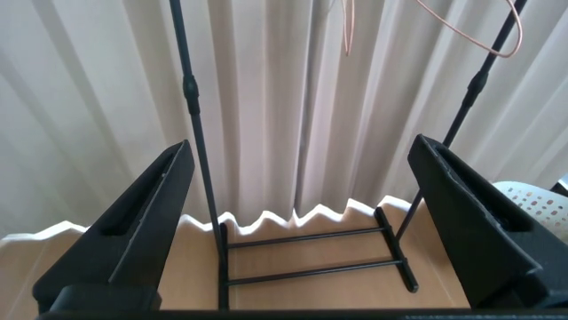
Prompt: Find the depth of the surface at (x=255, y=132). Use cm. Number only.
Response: 103.6

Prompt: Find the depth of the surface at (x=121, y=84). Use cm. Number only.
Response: 83.9

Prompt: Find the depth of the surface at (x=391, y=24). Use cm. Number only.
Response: 82.6

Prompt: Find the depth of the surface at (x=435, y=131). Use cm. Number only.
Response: 117.5

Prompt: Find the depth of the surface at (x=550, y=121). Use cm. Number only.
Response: 121.0

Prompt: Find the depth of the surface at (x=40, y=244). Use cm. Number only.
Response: 130.8

